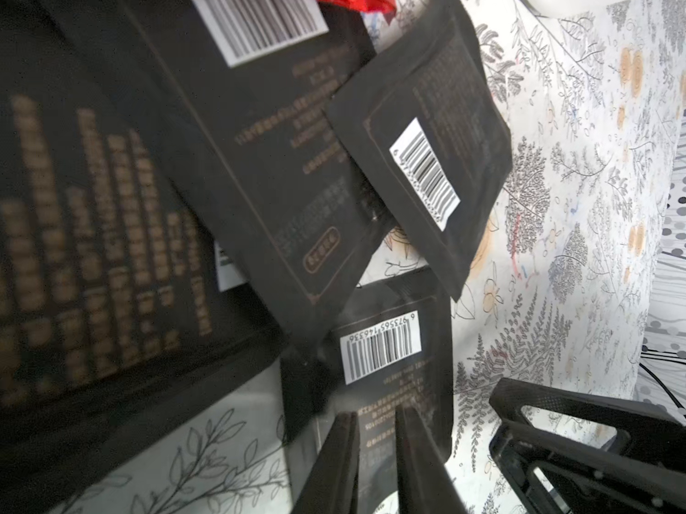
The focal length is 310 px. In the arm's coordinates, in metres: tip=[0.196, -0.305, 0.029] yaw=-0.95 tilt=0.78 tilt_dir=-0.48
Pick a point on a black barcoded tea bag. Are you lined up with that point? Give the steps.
Black barcoded tea bag: pixel (384, 351)
Going straight down, the gripper lands at: (341, 397)
Offset right in the image ≈ 0.020 m
Offset up in the image ≈ 0.009 m
Image right, in the arm's axes = (cos(yaw), sin(yaw)) = (cos(-0.95), sin(-0.95)) = (0.582, -0.813)
Image up, in the arm's axes = (-sin(yaw), cos(yaw)) = (0.813, 0.582)
Move = offset right · image right + offset up · image up = 0.020 · (0.582, -0.813) + 0.009 · (0.813, 0.582) = (0.019, -0.011) m
Goal = tip + move = (0.196, -0.305) + (0.019, -0.011) = (0.215, -0.316) m
Distance to move = √(0.019² + (-0.011)²) = 0.022 m
Lined up (within 0.02 m)? 0.022 ≥ 0.02, so no
